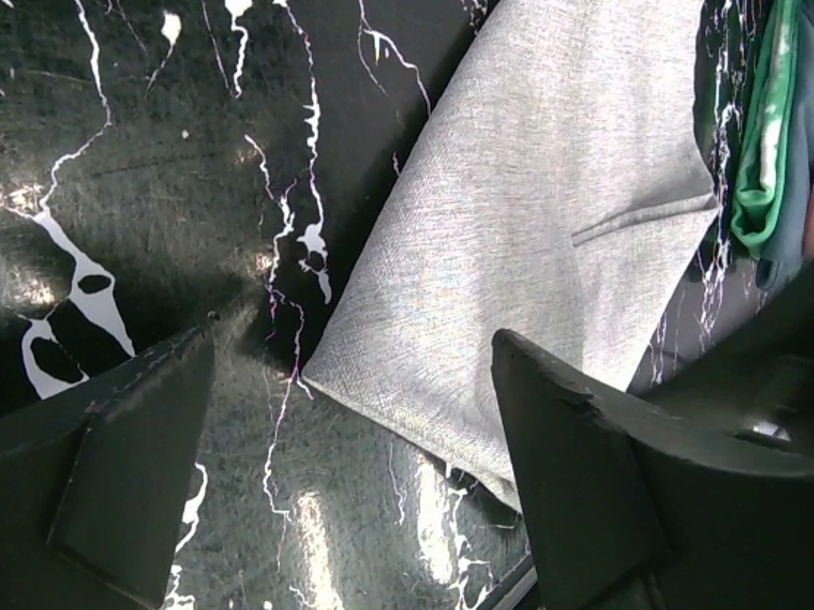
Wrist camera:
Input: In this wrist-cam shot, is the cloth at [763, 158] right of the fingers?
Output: yes
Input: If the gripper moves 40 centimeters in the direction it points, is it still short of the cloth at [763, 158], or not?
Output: no
